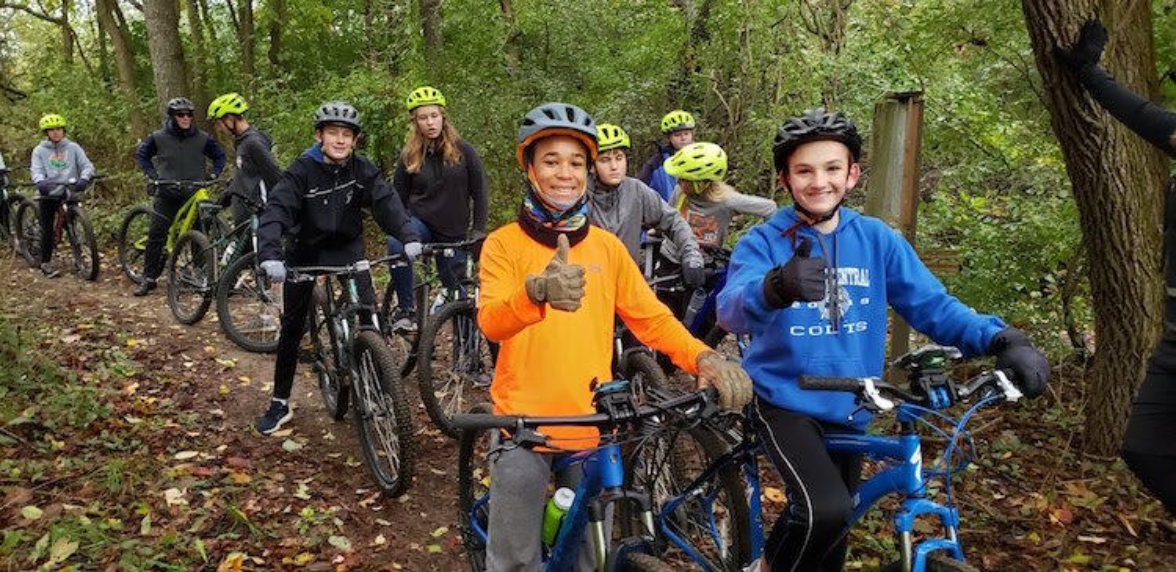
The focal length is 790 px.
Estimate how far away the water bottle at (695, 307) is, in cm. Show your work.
Edges: (702, 289), (684, 325)
Real size ≈ 33.1 cm
Size in pixels = √((702 − 684)² + (325 − 289)²) = 40 px
Depth = focal length × real size / size in pixels = 790 × 33.1 / 40 = 653.7 cm
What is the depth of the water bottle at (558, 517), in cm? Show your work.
Edges: (569, 488), (544, 543)
Real size ≈ 23.1 cm
Size in pixels = √((569 − 544)² + (543 − 488)²) = 60 px
Depth = focal length × real size / size in pixels = 790 × 23.1 / 60 = 304.1 cm
